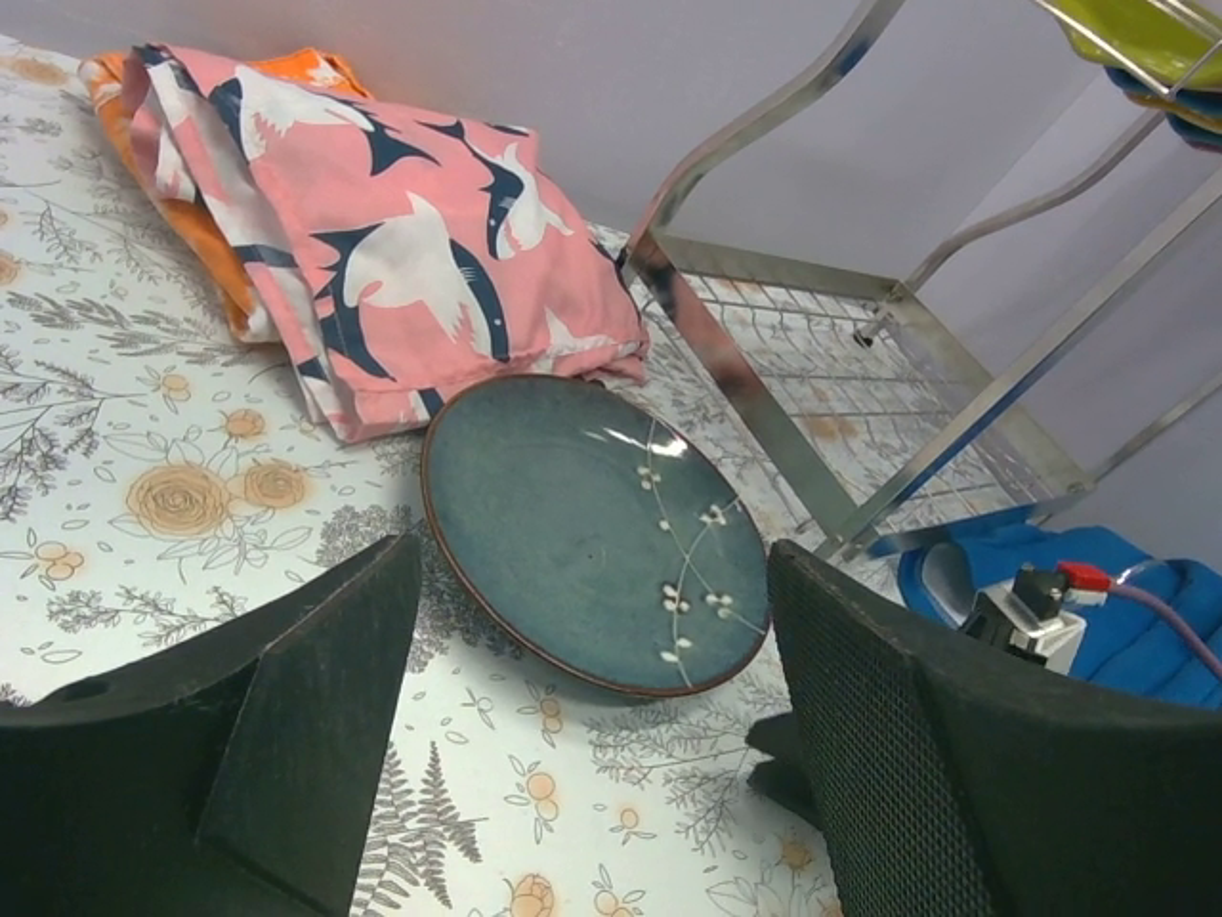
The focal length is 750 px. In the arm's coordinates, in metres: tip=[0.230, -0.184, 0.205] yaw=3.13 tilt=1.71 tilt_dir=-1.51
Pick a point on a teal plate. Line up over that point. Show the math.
Teal plate: at (579, 516)
Going straight down, the gripper lands at: (329, 872)
Gap right in the image ≈ 0.083 m
Gap up in the image ≈ 0.197 m
Image right, in the arm's axes = (cos(yaw), sin(yaw)) = (cos(3.13), sin(3.13)) = (-1.000, 0.012)
Image up, in the arm's axes = (-sin(yaw), cos(yaw)) = (-0.012, -1.000)
Move = gap right · image right + gap up · image up = 0.083 · (-1.000, 0.012) + 0.197 · (-0.012, -1.000) = (-0.085, -0.196) m
Goal = tip + move = (0.230, -0.184) + (-0.085, -0.196) = (0.145, -0.380) m
Length of the move = √((-0.085)² + (-0.196)²) = 0.214 m
Lined up already (within 0.02 m)? 0.214 ≥ 0.02, so no
